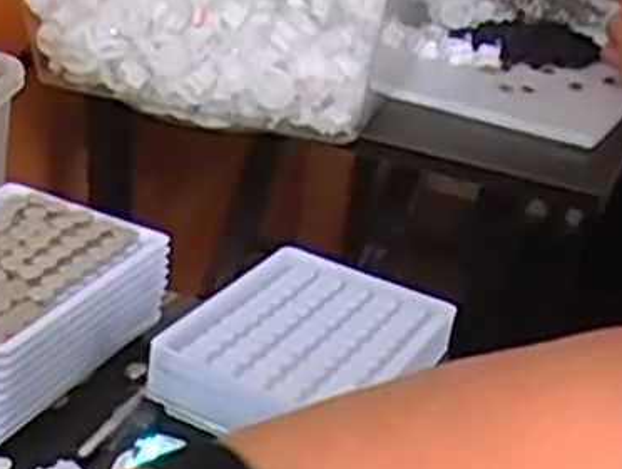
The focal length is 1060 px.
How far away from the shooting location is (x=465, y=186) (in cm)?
83.6

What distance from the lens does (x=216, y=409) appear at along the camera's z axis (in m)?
0.456

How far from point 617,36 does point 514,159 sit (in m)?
0.257

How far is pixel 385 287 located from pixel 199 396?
12.7 centimetres

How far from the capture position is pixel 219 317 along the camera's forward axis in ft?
1.651

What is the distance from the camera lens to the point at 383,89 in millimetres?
901

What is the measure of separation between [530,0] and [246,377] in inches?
31.10

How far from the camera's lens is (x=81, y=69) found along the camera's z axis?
79.3 cm

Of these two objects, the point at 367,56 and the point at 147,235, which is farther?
the point at 367,56

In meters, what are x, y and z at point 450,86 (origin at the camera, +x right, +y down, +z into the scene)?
(0.118, -0.126, 0.920)

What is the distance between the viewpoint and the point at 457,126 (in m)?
0.860

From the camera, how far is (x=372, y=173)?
870 mm

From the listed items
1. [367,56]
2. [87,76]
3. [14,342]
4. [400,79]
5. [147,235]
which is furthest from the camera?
[400,79]

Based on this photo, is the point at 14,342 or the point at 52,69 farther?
the point at 52,69

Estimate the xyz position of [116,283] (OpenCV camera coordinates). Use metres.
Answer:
(-0.091, 0.023, 0.493)

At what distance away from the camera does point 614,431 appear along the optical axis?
30.0 cm

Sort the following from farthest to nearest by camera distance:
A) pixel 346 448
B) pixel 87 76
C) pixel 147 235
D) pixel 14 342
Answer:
1. pixel 87 76
2. pixel 147 235
3. pixel 14 342
4. pixel 346 448

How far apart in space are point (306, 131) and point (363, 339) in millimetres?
291

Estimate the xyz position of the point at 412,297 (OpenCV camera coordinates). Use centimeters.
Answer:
(5.0, 3.1, 53.6)

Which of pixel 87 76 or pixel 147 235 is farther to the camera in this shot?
pixel 87 76

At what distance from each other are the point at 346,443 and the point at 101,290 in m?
0.227

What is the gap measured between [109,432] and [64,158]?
1.752ft

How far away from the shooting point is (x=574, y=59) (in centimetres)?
105.6
